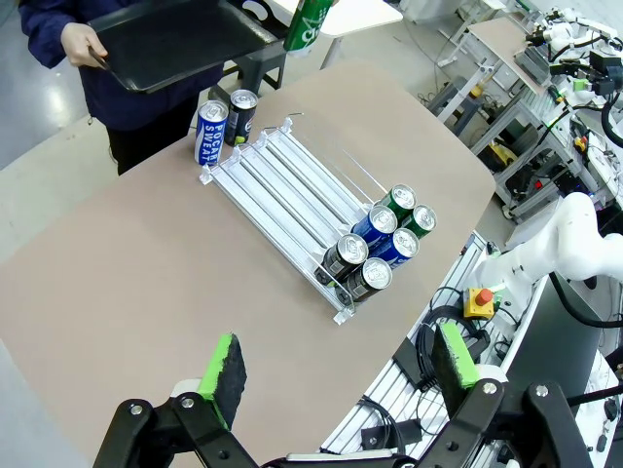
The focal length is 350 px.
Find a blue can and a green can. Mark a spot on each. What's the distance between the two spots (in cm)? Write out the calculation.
Blue can: pixel (375, 228), depth ~ 55.7 cm
Green can: pixel (421, 221), depth ~ 59.3 cm
Offset across the image ~ 9.0 cm
Depth offset = 59.3 - 55.7 = 3.6 cm
Total distance = sqrt(offset across the image**2 + depth offset**2) = sqrt(9.0**2 + 3.6**2) = 9.7 cm
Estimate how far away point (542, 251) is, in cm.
76.0
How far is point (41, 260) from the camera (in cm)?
48.2
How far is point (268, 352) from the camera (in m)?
0.56
